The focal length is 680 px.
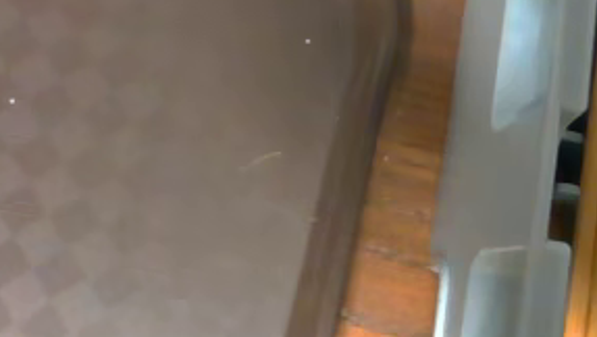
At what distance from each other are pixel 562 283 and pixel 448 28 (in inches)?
5.34

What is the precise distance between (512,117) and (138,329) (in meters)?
0.139

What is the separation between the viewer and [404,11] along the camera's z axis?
0.245 m

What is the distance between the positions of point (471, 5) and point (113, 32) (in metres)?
0.125

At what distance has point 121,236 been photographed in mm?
235

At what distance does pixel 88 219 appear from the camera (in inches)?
9.32

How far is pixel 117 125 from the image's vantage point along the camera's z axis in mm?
241

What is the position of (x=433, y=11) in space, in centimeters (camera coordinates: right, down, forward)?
(5.0, -5.8, 24.5)

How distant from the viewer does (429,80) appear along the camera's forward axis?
0.241m

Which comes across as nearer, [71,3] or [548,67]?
[548,67]

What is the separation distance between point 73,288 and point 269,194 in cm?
6.8

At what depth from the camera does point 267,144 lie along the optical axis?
0.783 feet

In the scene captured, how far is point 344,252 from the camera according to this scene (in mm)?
231

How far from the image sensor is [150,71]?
244 millimetres

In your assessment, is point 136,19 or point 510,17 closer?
point 510,17

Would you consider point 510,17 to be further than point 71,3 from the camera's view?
No

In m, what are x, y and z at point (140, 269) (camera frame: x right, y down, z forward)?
(-0.050, 0.033, 0.233)

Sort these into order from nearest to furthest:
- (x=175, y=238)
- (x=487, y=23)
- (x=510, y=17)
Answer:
(x=510, y=17), (x=487, y=23), (x=175, y=238)

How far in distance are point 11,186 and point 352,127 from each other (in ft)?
0.370

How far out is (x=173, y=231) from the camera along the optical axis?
0.235m

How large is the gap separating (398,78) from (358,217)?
5.2 cm

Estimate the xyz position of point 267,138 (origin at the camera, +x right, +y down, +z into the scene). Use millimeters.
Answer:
(-10, -10, 239)

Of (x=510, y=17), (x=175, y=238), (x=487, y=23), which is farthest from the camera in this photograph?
(x=175, y=238)
